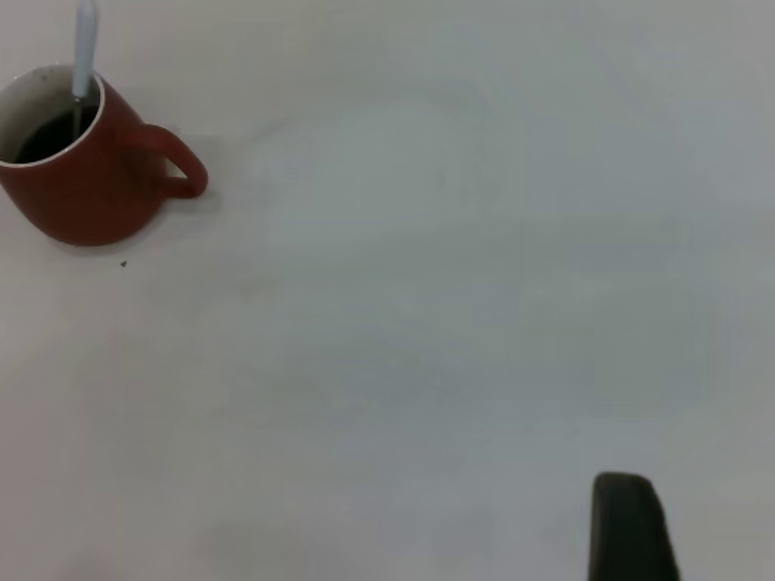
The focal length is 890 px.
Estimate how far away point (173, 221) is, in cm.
60.2
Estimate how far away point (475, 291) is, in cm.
55.3
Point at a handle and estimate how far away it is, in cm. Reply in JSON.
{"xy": [149, 137], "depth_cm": 56.3}
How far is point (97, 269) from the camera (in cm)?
59.0
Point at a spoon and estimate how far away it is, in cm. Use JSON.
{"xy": [83, 67], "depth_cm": 56.4}
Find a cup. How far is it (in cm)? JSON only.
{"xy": [96, 192], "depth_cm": 56.4}
